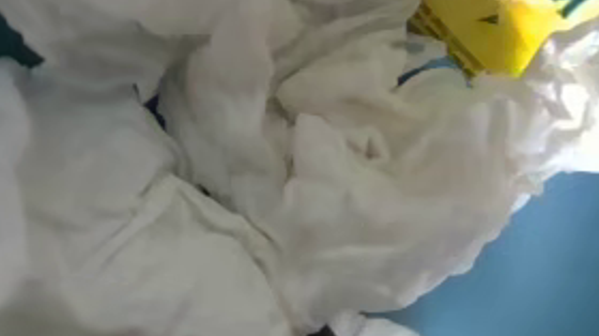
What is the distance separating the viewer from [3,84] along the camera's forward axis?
0.09m

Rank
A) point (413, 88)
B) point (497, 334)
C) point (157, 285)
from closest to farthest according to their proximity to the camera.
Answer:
point (157, 285), point (413, 88), point (497, 334)

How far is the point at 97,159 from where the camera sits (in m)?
0.09

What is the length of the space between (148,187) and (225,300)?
0.02m

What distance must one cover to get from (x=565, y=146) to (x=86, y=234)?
0.231 ft

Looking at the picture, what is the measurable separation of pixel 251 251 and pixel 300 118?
0.02 m

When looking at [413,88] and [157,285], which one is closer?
[157,285]

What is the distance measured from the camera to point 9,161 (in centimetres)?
8.3

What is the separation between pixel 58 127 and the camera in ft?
0.29

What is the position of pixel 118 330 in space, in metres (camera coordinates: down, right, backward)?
(0.019, -0.021, -0.083)

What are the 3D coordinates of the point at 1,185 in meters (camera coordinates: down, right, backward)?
(0.002, -0.036, -0.082)

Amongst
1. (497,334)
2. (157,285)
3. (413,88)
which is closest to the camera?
(157,285)

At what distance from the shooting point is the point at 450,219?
0.10 metres

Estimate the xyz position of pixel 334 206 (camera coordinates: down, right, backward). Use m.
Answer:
(0.005, 0.005, -0.095)

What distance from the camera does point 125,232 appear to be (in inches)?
3.40

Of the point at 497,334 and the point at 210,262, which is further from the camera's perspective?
the point at 497,334

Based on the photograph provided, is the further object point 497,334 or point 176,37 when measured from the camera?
point 497,334

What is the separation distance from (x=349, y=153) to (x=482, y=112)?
0.02m

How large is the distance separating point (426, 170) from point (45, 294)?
54 mm

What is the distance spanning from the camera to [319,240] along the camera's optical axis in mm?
94

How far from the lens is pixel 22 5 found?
8.6cm

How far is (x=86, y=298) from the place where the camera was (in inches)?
3.26

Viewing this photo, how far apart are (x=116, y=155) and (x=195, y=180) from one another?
11 mm
